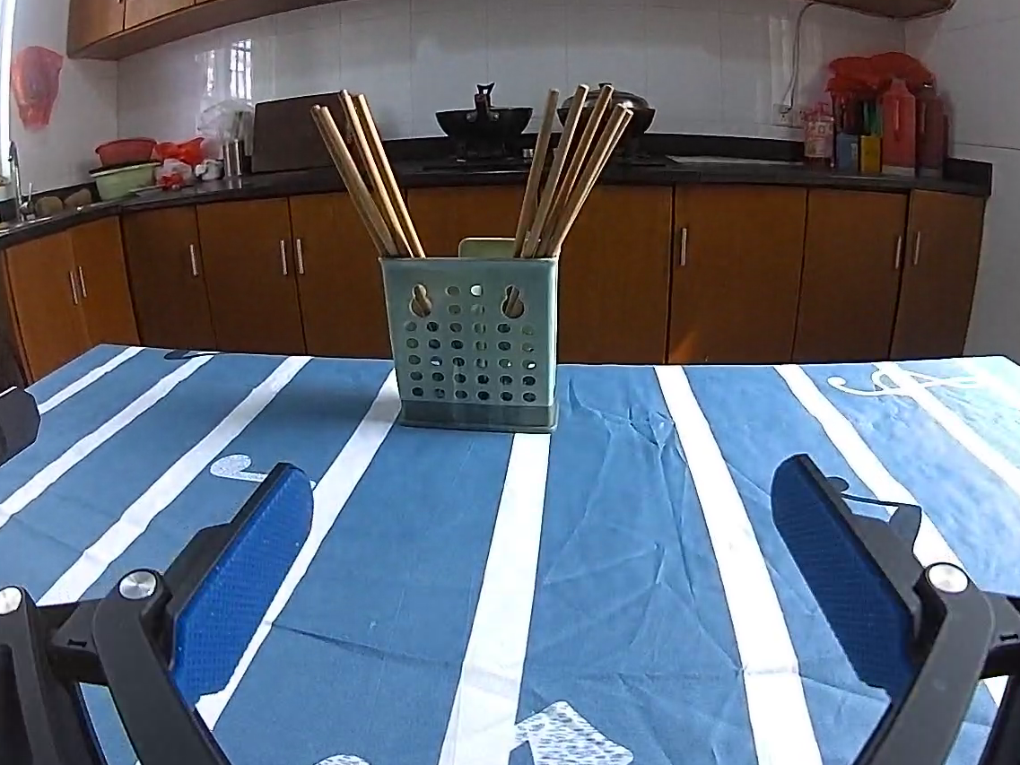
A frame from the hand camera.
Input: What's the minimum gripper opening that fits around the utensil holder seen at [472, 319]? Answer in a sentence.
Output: Edge to edge, the utensil holder seen at [472, 319] spans 12.8 centimetres.
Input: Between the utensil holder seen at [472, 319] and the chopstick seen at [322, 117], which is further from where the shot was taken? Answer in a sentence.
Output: Depth comparison of the chopstick seen at [322, 117] and the utensil holder seen at [472, 319]: the farther is the utensil holder.
